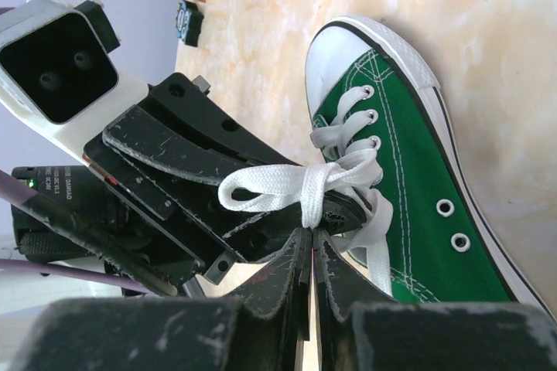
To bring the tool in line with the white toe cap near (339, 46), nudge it right.
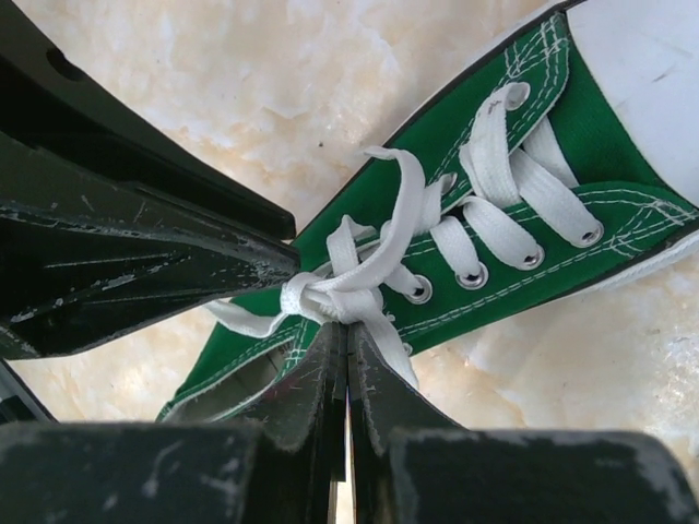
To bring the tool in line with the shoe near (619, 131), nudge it right.
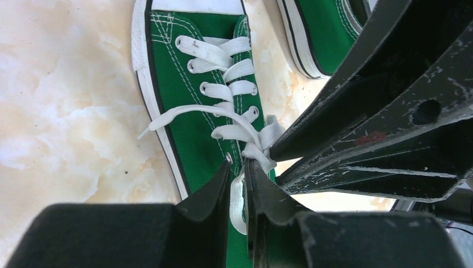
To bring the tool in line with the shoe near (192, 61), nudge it left.
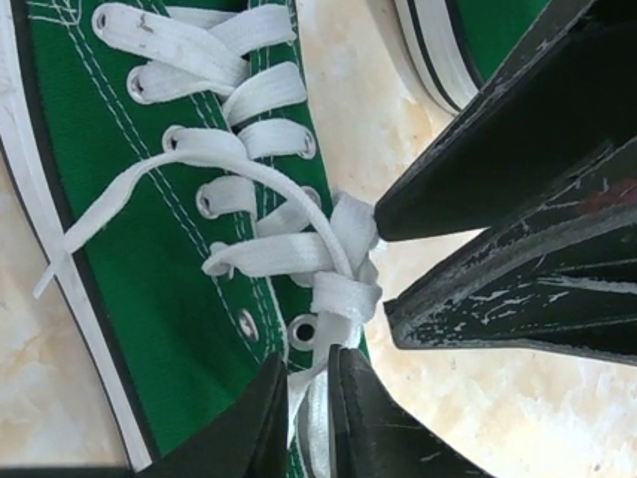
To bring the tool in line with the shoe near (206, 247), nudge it left.
